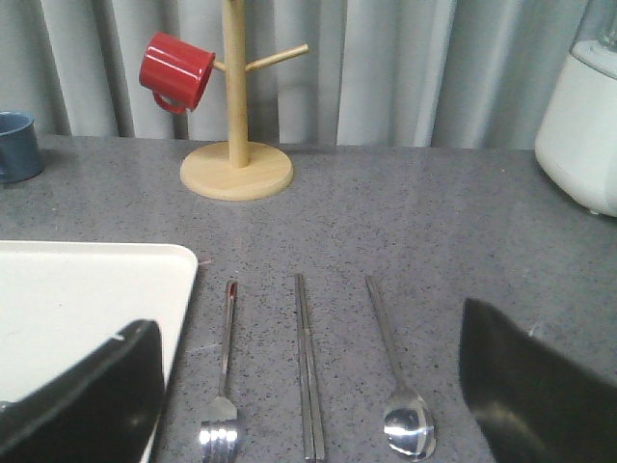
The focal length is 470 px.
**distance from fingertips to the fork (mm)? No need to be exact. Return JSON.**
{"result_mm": 269}

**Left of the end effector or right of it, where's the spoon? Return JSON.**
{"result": "right"}

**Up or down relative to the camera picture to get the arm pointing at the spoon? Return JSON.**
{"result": "down"}

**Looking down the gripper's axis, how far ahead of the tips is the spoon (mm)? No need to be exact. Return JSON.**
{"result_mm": 212}

